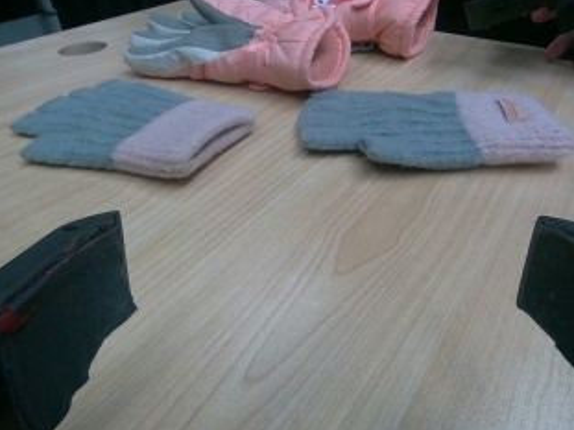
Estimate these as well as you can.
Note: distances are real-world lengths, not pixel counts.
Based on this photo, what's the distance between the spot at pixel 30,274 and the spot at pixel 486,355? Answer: 0.140 m.
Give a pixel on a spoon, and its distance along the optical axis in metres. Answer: Not found.
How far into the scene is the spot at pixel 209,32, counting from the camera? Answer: 0.330 m.
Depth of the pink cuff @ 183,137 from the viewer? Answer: 0.233 m.
